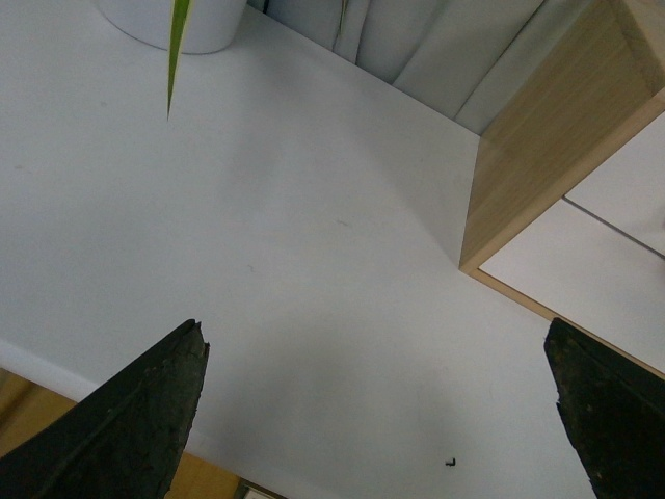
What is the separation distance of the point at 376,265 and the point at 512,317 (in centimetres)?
14.1

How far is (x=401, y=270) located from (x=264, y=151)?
169 mm

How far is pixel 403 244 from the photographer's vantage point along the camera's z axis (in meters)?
0.39

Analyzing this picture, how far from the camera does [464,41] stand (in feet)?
1.60

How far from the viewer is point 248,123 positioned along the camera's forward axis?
16.04 inches

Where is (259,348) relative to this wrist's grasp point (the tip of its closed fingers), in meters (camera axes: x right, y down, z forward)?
(-0.058, 0.043, 0.170)

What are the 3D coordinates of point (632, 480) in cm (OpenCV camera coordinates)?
(5.4, 4.1, 7.5)

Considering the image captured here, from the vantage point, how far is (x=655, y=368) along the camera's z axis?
0.40 meters

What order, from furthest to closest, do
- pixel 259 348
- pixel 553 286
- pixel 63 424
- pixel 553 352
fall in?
pixel 553 286 > pixel 259 348 > pixel 553 352 > pixel 63 424

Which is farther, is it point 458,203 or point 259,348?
point 458,203

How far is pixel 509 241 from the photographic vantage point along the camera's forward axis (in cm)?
34.7

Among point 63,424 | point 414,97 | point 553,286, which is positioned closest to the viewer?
point 63,424

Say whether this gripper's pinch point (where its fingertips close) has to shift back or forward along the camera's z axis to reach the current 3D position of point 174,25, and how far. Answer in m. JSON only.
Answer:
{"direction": "forward", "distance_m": 0.075}

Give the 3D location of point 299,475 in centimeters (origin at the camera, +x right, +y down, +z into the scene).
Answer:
(-1.8, 12.5, 23.5)

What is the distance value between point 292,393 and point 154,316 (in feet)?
0.33

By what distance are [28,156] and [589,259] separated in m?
0.43

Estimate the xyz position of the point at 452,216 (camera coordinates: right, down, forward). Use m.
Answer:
(0.129, -0.041, 0.444)

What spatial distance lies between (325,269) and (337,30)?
0.36 m

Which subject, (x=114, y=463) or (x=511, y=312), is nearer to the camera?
(x=114, y=463)

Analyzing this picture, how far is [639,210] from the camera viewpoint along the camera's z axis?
0.29 m

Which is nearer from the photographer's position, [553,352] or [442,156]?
[553,352]

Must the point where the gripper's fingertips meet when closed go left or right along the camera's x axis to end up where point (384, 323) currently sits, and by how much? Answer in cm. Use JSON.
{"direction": "right", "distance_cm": 3.1}

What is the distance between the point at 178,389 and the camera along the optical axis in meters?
0.08

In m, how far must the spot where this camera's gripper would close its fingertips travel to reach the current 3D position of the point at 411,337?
0.24

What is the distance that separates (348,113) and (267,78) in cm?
10.0

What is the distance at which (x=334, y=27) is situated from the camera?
1.743ft

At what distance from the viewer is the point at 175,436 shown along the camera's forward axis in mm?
85
